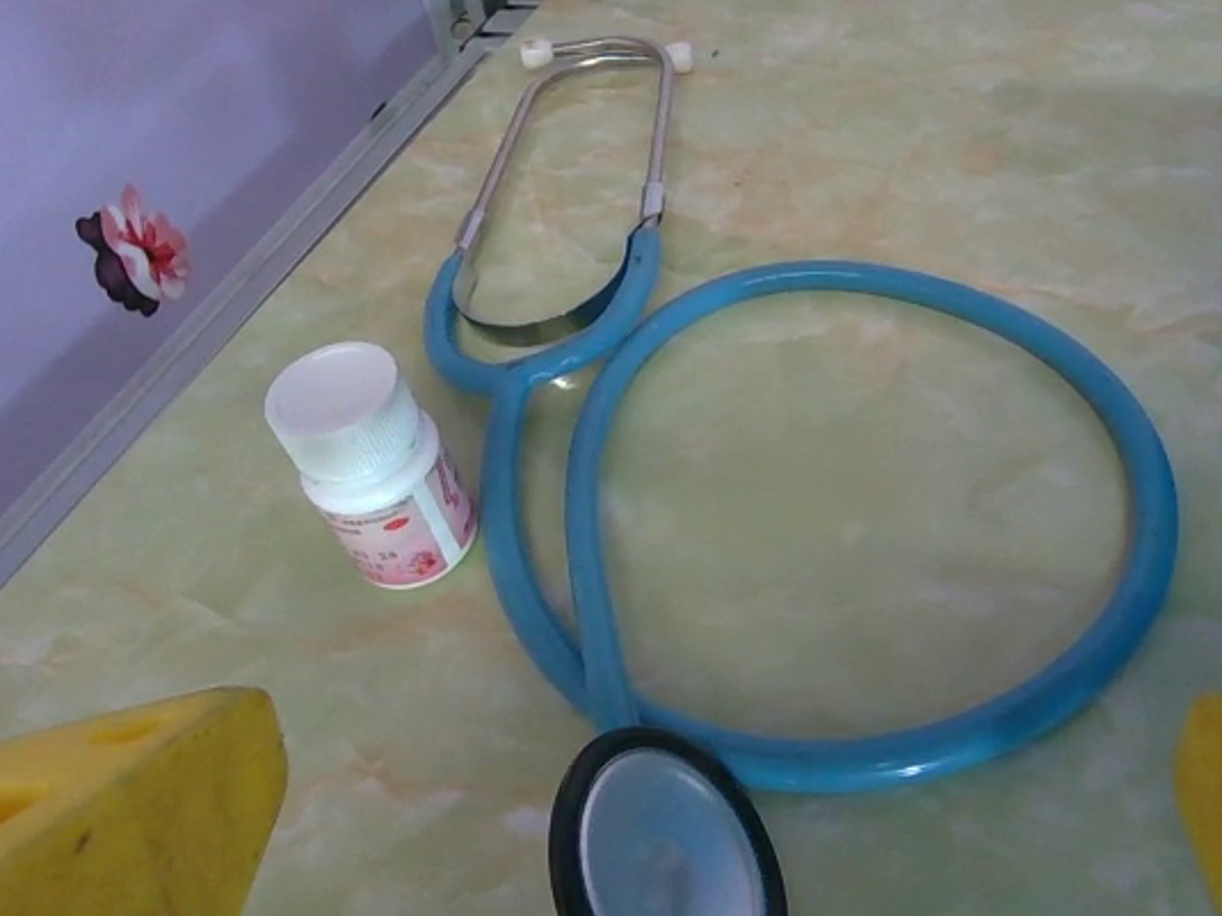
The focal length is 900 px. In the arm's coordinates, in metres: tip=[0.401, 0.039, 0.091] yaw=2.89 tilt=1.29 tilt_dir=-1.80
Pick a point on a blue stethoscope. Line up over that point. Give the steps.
Blue stethoscope: pixel (1152, 515)
Spot straight below the gripper: (754, 885)
Gap right in the picture ~ 0.085 m
Gap up in the picture ~ 0.071 m
Picture right, in the arm's axes = (cos(yaw), sin(yaw)) = (cos(2.89), sin(2.89)) = (-0.969, 0.249)
Picture up, in the arm's axes = (-sin(yaw), cos(yaw)) = (-0.249, -0.969)
Move = gap right * picture right + gap up * picture up = 0.085 * (-0.969, 0.249) + 0.071 * (-0.249, -0.969) = (-0.100, -0.048) m
New position = tip + move = (0.401, 0.039) + (-0.100, -0.048) = (0.301, -0.009) m
Length of the move = sqrt((-0.100)**2 + (-0.048)**2) = 0.111 m
Already lined up (within 0.02 m)? 0.111 >= 0.02, so no
